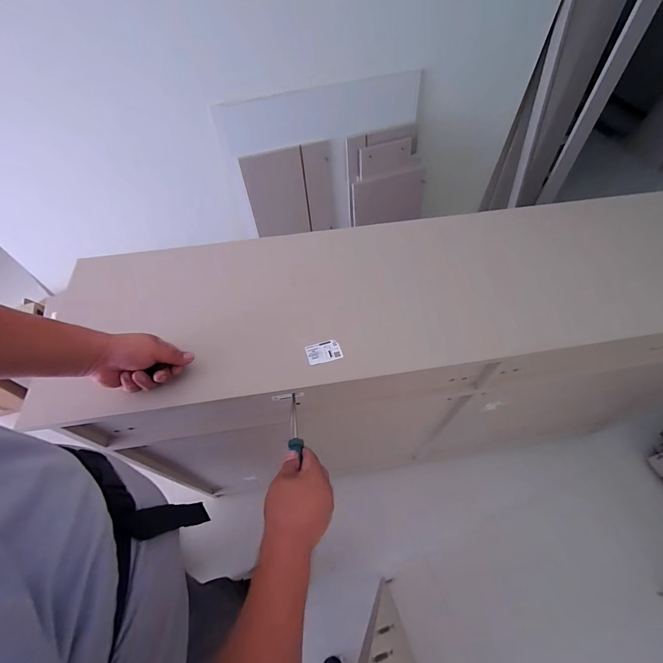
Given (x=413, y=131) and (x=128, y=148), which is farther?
(x=413, y=131)

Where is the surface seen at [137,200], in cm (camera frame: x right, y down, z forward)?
(-82.6, -55.7, 141.2)

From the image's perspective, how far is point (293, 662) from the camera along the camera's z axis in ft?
1.05

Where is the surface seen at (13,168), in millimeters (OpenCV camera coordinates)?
(-1116, -573, 1167)

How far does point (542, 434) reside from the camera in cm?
131.3

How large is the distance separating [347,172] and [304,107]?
35.8cm

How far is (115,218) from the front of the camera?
4.737ft

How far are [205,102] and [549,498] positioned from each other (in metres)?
2.44

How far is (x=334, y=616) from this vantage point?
117.4cm

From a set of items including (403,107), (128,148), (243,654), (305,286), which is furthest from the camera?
(403,107)

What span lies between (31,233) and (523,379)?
187.2cm

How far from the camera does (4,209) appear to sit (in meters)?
1.28

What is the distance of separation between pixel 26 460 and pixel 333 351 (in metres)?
0.41

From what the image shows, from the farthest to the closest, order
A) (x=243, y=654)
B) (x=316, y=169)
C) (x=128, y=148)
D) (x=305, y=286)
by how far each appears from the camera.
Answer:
1. (x=316, y=169)
2. (x=128, y=148)
3. (x=305, y=286)
4. (x=243, y=654)

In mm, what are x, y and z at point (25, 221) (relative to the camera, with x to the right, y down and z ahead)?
(-1229, -445, 1338)

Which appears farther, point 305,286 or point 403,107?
point 403,107

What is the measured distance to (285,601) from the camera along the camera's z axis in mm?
362

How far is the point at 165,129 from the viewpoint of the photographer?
3.916ft

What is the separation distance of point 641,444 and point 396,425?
5.005ft

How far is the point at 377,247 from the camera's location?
29.71 inches

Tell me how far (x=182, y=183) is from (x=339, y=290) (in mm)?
1070

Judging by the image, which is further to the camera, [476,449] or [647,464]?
[647,464]

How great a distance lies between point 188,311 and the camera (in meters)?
0.73
